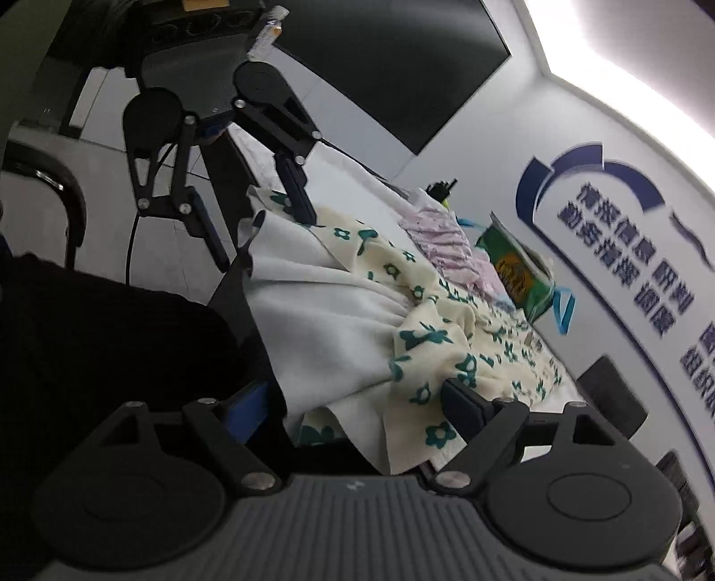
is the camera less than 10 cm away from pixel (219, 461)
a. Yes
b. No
a
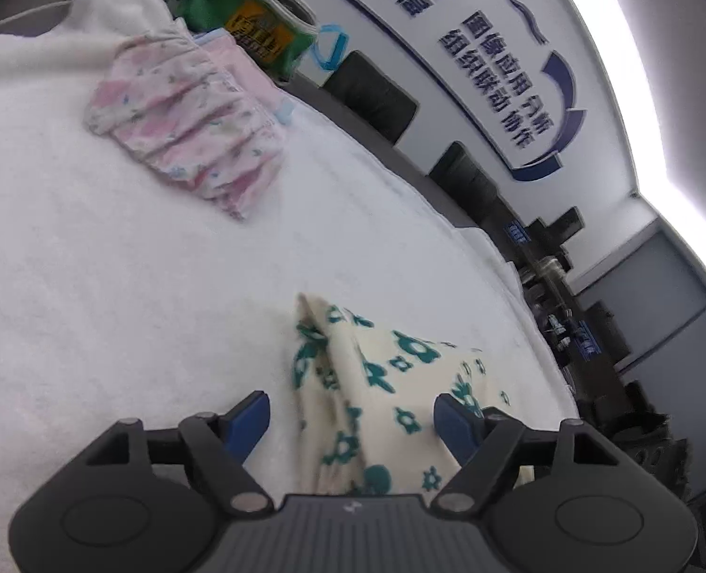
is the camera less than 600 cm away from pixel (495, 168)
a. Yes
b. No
a
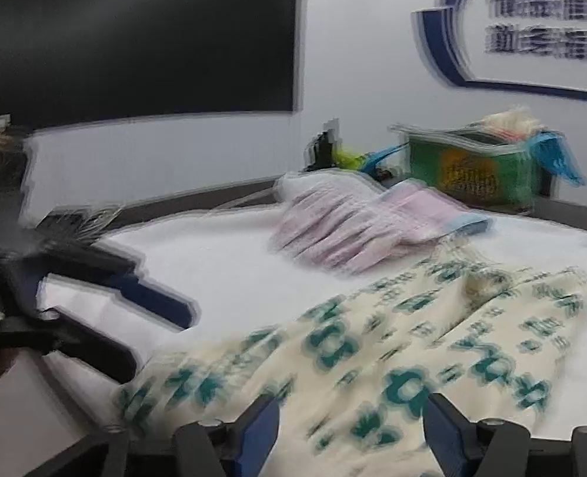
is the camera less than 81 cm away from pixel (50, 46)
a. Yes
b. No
b
